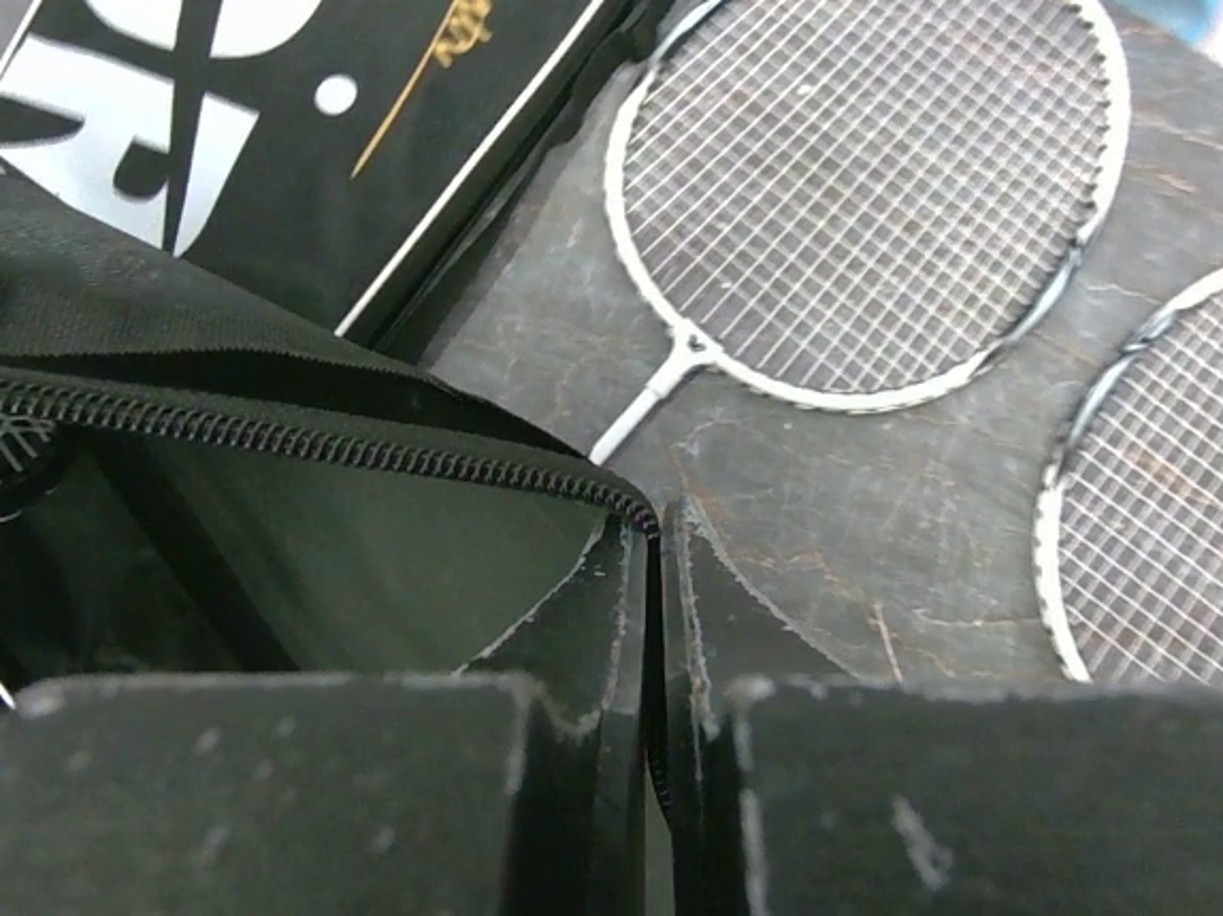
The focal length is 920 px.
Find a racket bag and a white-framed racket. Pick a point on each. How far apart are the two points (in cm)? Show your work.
Racket bag: at (299, 73), depth ≈ 37.8 cm
White-framed racket: at (863, 160), depth ≈ 38.7 cm
Offset in the image plane ≈ 23.7 cm
Depth offset = 38.7 - 37.8 = 0.9 cm
Total distance = √(offset in the image plane² + depth offset²) = √(23.7² + 0.9²) = 23.7 cm
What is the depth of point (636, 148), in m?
0.383
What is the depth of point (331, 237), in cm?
36.1
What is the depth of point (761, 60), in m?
0.396
